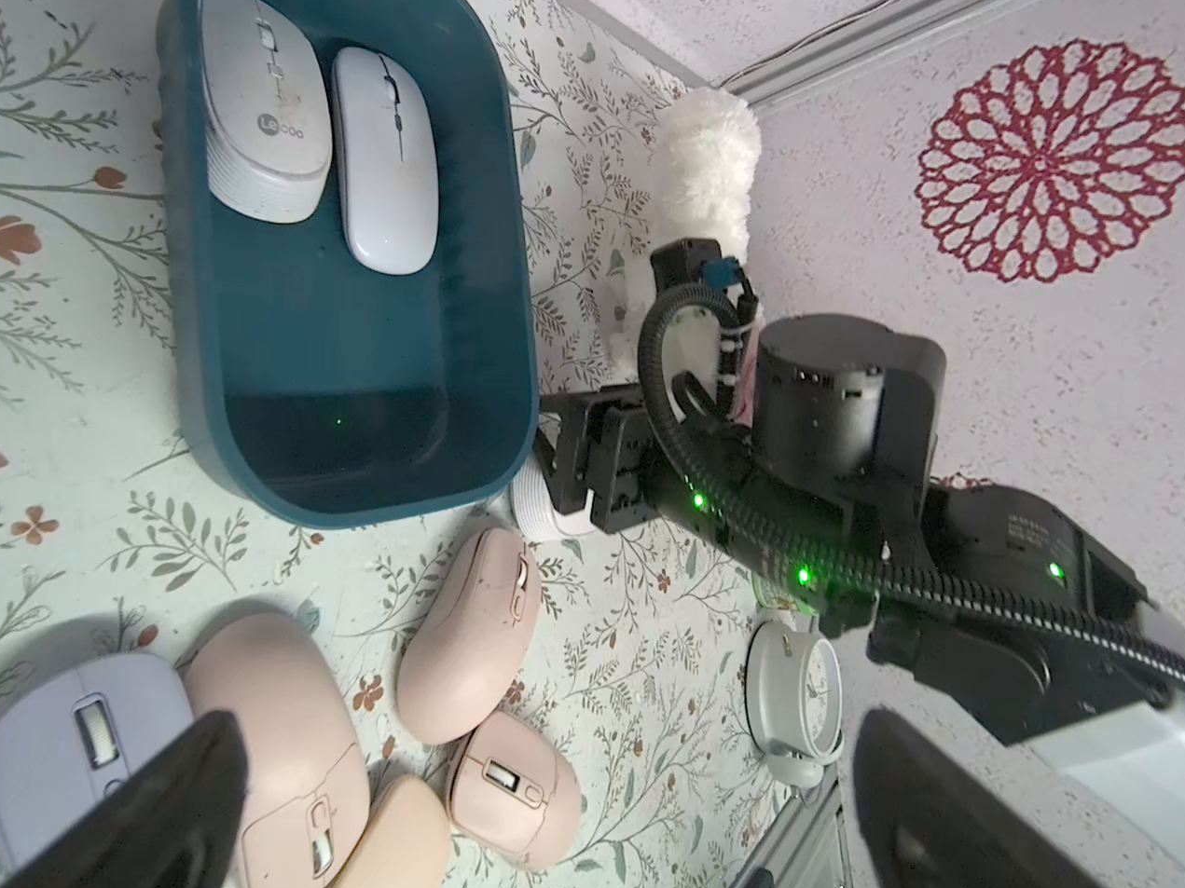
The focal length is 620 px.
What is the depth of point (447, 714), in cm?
31.3
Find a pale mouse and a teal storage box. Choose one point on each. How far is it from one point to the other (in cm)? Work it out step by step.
Pale mouse: at (462, 658), depth ≈ 31.2 cm
Teal storage box: at (356, 382), depth ≈ 31.6 cm
Difference across the image ≈ 14.0 cm
Depth difference = 31.6 - 31.2 = 0.4 cm
Total distance = √(difference across the image² + depth difference²) = √(14.0² + 0.4²) = 14.0 cm
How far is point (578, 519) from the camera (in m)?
0.385
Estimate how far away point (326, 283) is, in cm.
31.0
